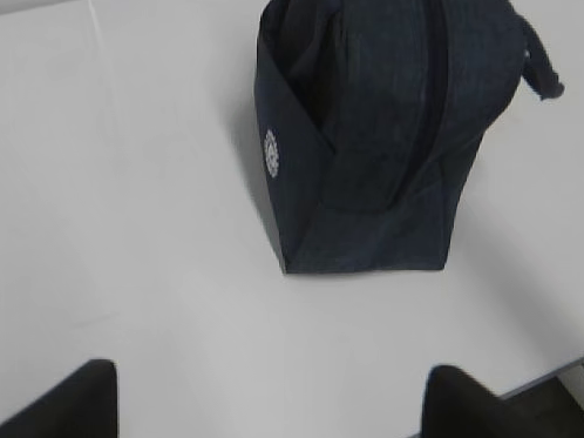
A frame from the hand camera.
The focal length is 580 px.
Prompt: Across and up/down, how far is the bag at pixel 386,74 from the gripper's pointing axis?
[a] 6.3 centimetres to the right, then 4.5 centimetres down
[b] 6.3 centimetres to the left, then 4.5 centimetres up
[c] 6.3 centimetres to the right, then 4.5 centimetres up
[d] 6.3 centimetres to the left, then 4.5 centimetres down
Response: c

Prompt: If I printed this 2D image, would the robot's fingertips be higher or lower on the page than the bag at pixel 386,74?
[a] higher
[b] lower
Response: b

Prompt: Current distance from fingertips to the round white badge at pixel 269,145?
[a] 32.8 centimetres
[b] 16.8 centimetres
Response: a

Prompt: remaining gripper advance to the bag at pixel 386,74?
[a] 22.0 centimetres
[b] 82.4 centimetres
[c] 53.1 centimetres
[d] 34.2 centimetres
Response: a

